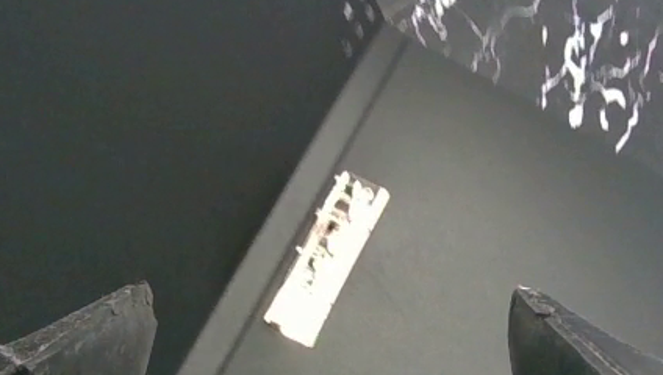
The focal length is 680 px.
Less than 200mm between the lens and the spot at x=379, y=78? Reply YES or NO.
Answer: NO
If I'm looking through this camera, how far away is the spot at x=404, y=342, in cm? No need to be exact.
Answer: 37cm
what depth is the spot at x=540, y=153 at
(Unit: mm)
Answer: 422mm
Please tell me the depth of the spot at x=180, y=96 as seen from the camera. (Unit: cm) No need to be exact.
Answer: 31cm
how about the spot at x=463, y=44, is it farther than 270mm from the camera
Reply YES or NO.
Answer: YES
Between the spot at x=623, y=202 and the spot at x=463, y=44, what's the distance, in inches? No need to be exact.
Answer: 6in
